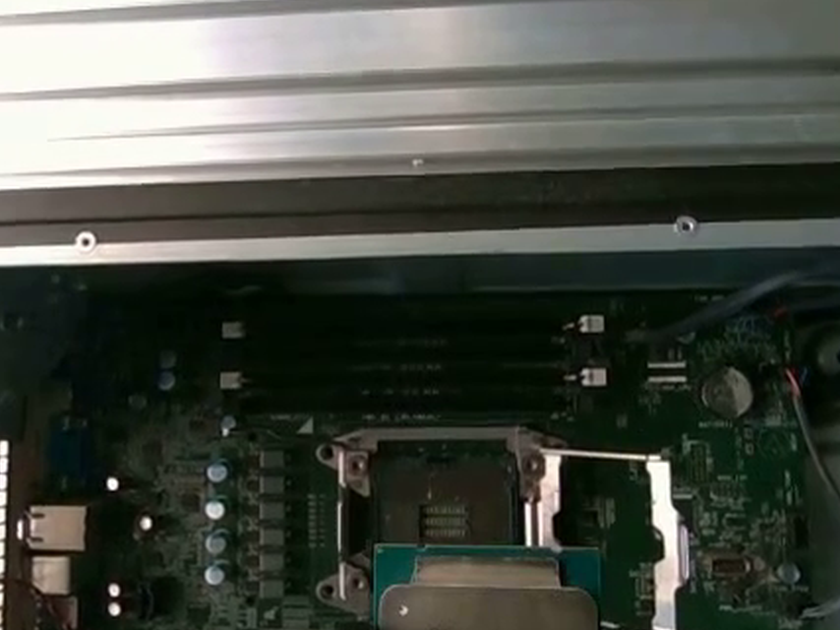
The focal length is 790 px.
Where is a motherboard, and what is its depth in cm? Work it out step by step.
Pixel: (246, 440)
Edges: (87, 519), (805, 522)
Span in pixels = √((805 − 87)² + (522 − 519)²) = 718 px
Actual span ≈ 28.0 cm
Depth = focal length × actual span ÷ span in pixels = 790 × 28.0 ÷ 718 = 30.8 cm
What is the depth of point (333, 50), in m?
0.362
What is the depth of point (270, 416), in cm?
32.4
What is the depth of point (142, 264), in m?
0.185
